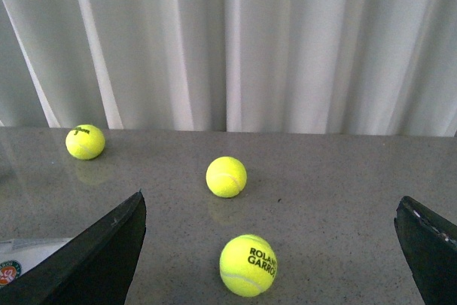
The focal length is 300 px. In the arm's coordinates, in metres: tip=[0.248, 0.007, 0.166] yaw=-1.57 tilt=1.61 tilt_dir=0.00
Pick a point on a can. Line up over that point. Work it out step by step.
Can: at (22, 259)
Spot straight below the gripper: below the image
Offset right in the image ≈ -0.306 m
Offset up in the image ≈ 0.193 m
Image right, in the arm's axes = (cos(yaw), sin(yaw)) = (cos(-1.57), sin(-1.57)) = (0.001, -1.000)
Image up, in the arm's axes = (-sin(yaw), cos(yaw)) = (1.000, 0.001)
Move = offset right × image right + offset up × image up = -0.306 × (0.001, -1.000) + 0.193 × (1.000, 0.001) = (0.193, 0.306) m
Goal = tip + move = (0.248, 0.007) + (0.193, 0.306) = (0.441, 0.313) m
Length of the move = √(0.193² + 0.306²) = 0.362 m
Lined up before the move (within 0.02 m)? 0.362 ≥ 0.02, so no
